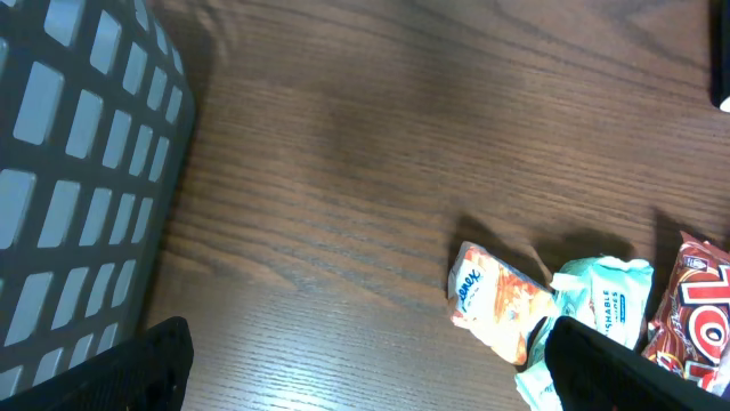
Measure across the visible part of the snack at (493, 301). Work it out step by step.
Physical span ≈ 4.7 cm
Endpoints: (473, 333), (515, 269)
Span in pixels = √((515 − 473)² + (333 − 269)²) = 77 px
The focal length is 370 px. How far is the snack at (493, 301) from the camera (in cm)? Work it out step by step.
Distance = focal length × physical span ÷ span in pixels = 370 × 4.7 ÷ 77 = 22.6 cm
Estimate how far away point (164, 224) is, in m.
0.262
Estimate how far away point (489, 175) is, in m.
0.270
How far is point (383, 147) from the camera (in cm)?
27.1
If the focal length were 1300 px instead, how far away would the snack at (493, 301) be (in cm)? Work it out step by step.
Distance = focal length × physical span ÷ span in pixels = 1300 × 4.7 ÷ 77 = 79.4 cm
